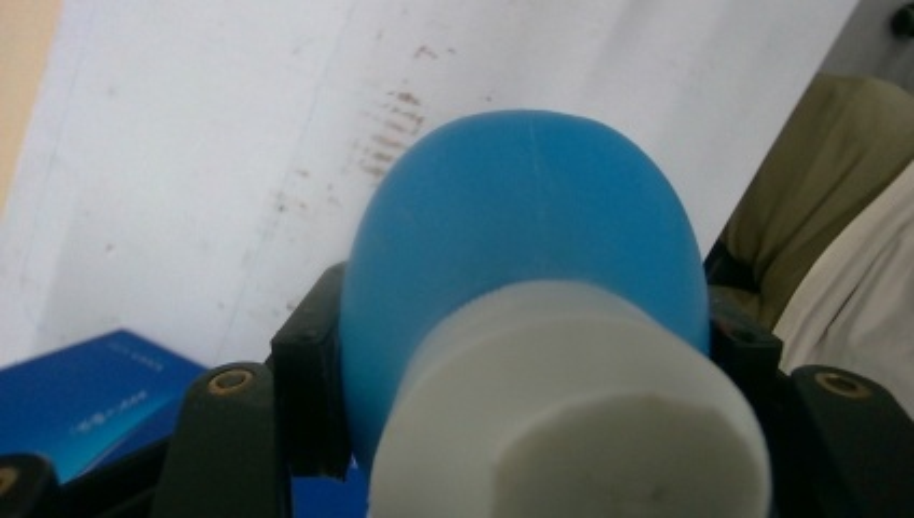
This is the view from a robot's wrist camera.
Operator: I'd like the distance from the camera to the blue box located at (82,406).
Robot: 28.8 cm
